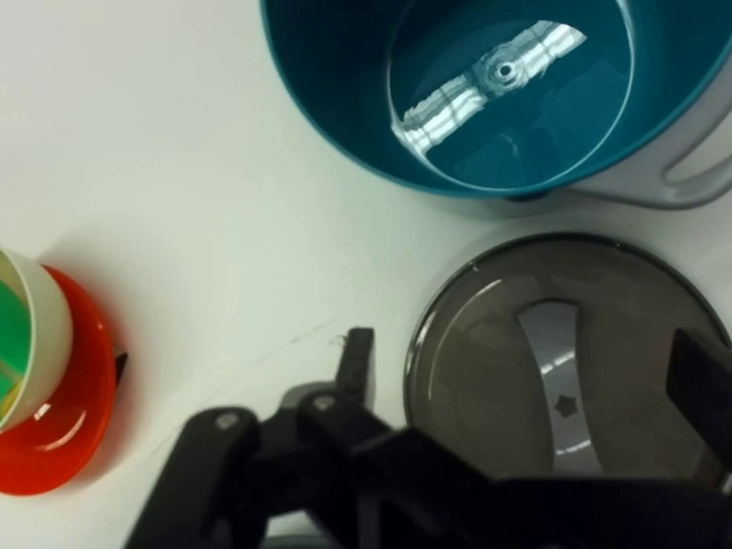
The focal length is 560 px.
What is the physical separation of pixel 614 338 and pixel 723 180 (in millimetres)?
86

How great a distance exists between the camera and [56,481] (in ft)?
0.762

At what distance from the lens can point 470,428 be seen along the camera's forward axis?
0.195 m

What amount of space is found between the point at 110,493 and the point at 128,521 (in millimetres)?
14

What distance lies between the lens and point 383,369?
0.209 m

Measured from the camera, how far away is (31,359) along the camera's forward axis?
0.663ft

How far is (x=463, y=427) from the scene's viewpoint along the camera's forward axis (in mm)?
195

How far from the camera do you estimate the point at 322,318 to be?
217 millimetres

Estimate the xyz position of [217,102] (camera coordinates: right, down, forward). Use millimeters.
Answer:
(-60, -70, 235)

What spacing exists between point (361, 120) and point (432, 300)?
2.67 inches

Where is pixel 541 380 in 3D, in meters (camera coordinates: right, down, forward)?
(0.060, 0.037, 0.188)

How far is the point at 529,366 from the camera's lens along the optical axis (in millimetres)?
189

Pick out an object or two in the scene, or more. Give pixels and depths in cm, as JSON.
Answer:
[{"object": "lid", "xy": [627, 367], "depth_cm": 18.1}, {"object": "saucer", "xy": [78, 428], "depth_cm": 23.3}, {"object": "bowl", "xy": [49, 335], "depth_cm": 21.0}, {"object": "pot", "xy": [332, 91], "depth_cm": 17.1}]

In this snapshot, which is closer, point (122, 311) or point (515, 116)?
point (515, 116)

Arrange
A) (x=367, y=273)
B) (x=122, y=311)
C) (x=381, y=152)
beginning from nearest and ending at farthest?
1. (x=381, y=152)
2. (x=367, y=273)
3. (x=122, y=311)

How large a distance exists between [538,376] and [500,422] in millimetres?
21

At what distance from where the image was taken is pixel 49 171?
0.257m

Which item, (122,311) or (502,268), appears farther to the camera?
(122,311)
